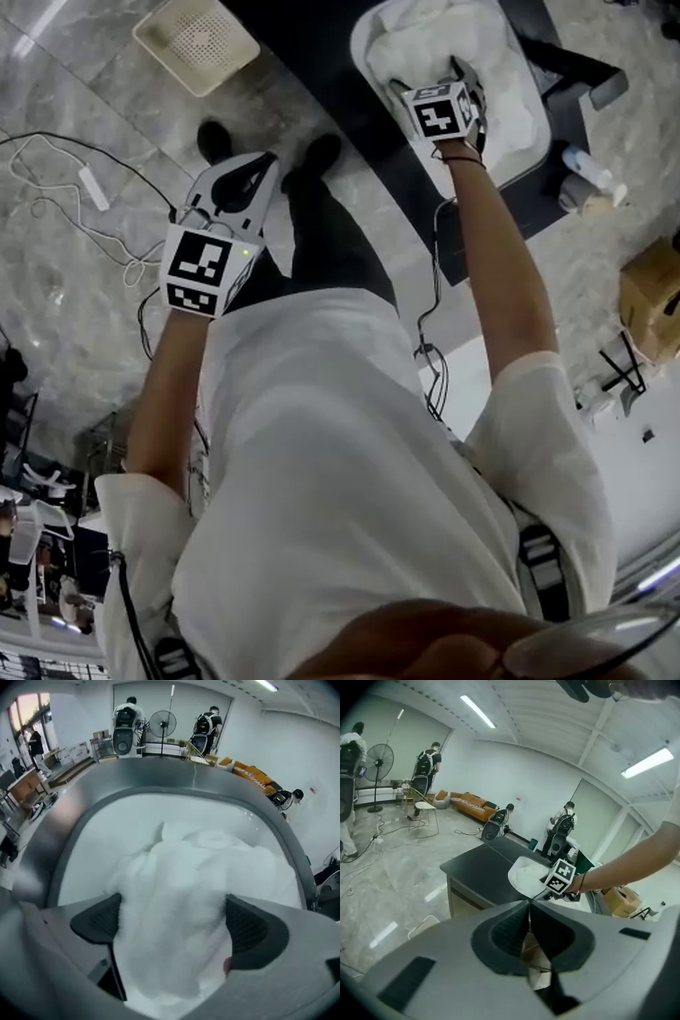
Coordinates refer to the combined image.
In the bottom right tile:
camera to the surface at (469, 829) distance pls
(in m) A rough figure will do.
Roughly 2.38 m.
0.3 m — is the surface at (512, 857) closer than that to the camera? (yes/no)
No.
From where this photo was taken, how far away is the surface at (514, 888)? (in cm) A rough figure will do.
Roughly 34 cm.
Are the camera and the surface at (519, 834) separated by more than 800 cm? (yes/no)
No.
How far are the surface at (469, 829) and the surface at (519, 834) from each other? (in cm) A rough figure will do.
Roughly 154 cm.
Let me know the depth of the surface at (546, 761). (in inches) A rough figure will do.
Roughly 87 in.
